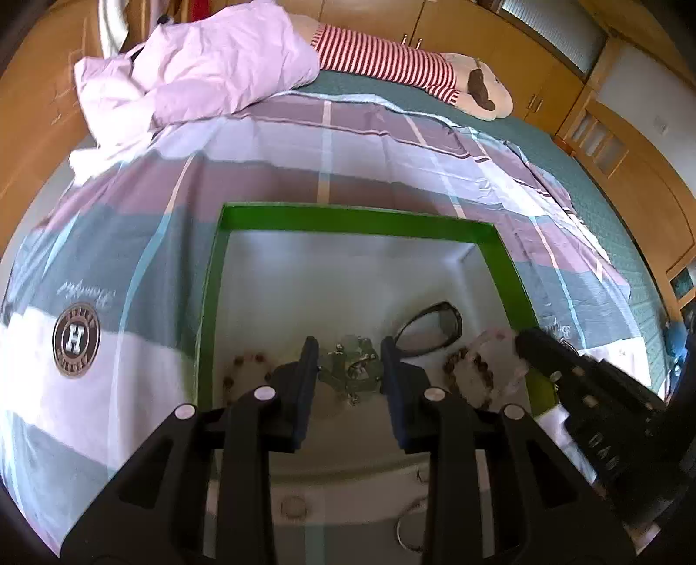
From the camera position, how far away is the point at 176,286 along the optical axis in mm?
216

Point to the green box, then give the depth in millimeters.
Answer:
[348, 216], 228 millimeters

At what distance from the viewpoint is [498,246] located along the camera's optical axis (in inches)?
9.98

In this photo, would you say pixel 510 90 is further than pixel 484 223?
Yes

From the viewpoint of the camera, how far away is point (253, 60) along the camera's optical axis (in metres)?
0.377

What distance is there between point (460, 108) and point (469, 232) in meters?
0.721

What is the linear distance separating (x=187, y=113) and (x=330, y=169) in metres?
0.281

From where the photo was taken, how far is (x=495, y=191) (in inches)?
17.23

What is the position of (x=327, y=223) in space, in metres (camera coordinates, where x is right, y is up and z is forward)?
(-0.018, 0.046, 0.233)

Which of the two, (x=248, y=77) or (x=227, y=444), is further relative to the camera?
(x=248, y=77)

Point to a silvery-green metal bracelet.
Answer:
(350, 367)

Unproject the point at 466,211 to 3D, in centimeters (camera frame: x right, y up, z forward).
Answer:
(18.4, 10.2, 38.0)

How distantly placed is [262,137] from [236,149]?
0.188 ft

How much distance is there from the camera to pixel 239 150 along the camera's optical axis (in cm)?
34.9

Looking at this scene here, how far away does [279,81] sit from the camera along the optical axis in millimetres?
442

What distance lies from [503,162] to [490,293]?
18.31 inches

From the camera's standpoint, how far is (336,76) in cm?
64.8

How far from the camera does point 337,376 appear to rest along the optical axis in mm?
117

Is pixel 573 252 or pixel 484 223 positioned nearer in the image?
pixel 484 223
